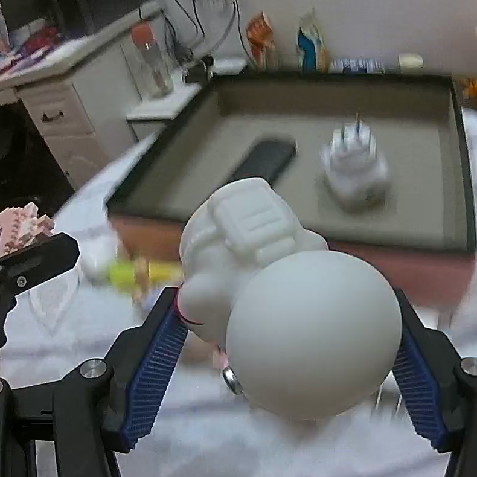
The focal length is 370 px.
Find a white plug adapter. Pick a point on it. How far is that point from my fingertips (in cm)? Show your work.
Where the fingertips would meet: at (283, 304), depth ≈ 12.9 cm
White plug adapter: at (357, 169), depth ≈ 29.1 cm
Forward = object depth − fingertip depth = 29.1 − 12.9 = 16.2 cm
Right of the fingertips ≈ 6.0 cm
Down from the fingertips ≈ -6.3 cm
Distance = √(forward² + right² + down²) = √(16.2² + 6.0² + (-6.3)²) = 18.4 cm
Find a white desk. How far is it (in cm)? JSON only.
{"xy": [46, 72], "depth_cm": 89.6}
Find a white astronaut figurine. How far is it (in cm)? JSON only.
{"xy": [288, 302], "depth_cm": 8.4}
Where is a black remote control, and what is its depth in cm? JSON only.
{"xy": [267, 160], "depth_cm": 35.9}
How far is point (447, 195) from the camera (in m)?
0.302
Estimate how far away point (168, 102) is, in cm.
116.4
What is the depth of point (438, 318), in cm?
22.6
